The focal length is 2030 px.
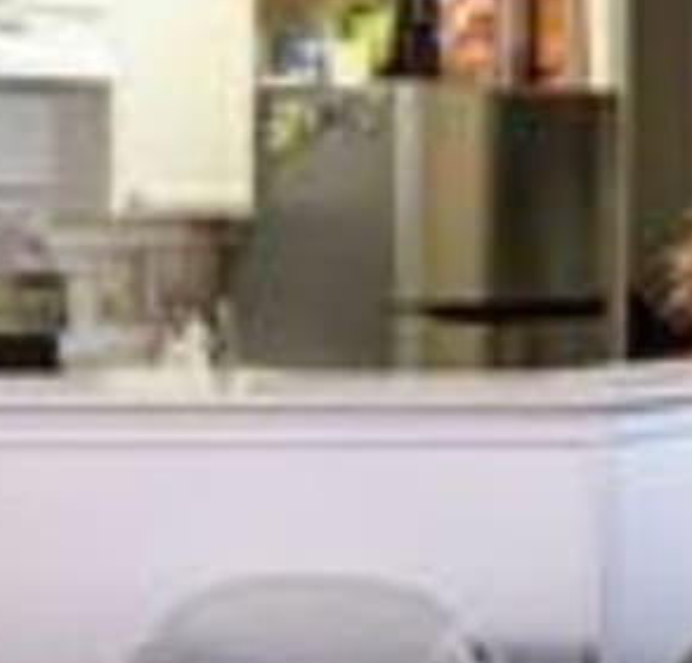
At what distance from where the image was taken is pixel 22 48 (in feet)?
15.6

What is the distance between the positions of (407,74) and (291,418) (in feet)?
9.39

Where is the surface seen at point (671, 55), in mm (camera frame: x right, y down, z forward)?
(958, -811, 5940)

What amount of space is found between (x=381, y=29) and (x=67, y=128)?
38.5 inches

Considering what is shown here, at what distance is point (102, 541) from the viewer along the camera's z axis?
282 centimetres

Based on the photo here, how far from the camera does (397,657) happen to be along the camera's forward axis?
7.68 ft

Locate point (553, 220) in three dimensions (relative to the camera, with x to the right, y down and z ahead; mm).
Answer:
(550, -294, 5371)

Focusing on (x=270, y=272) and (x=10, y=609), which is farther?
(x=270, y=272)

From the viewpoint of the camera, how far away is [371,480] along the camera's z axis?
287 centimetres

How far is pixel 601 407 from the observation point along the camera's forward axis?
286 cm

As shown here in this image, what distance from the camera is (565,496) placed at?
2896mm

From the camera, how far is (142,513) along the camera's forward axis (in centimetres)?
282

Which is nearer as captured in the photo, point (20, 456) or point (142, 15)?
point (20, 456)

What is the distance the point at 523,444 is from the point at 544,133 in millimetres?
2564

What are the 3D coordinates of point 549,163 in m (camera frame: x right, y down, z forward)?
(0.54, -0.44, 5.35)

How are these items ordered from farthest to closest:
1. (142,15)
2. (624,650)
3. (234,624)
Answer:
(142,15) → (624,650) → (234,624)

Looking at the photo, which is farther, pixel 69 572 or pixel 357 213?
pixel 357 213

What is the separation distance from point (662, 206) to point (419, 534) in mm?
3368

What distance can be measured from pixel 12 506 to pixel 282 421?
0.39 m

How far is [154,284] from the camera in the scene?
540 cm

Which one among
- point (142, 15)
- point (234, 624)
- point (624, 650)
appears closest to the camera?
point (234, 624)

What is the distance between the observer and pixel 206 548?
2837mm

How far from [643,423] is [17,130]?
2622mm
